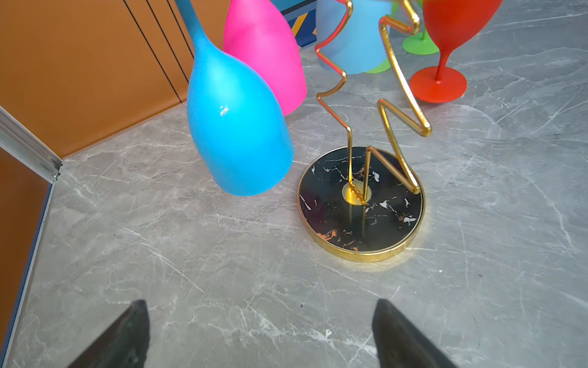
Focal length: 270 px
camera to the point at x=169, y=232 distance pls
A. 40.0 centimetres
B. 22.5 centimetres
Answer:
A. 40.0 centimetres
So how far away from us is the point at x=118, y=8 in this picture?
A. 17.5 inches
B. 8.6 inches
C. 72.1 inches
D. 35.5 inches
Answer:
A. 17.5 inches
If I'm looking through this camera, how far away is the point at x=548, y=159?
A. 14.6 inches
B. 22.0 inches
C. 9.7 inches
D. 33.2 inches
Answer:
A. 14.6 inches
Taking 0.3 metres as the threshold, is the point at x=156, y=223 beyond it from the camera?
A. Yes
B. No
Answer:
A. Yes
